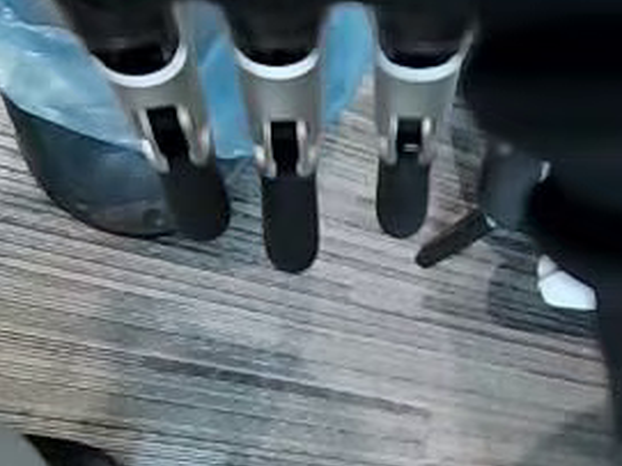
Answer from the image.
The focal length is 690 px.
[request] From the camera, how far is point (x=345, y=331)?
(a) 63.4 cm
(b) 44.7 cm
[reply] (a)
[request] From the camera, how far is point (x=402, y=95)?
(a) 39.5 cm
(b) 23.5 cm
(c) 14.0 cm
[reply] (c)
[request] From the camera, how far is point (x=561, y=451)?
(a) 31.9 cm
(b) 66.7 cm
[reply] (b)
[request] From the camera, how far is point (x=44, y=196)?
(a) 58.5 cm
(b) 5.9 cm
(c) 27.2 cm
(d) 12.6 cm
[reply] (a)
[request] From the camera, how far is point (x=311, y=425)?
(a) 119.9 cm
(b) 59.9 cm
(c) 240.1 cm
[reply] (b)
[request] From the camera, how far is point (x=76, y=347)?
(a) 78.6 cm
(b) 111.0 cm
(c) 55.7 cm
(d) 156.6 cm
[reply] (c)
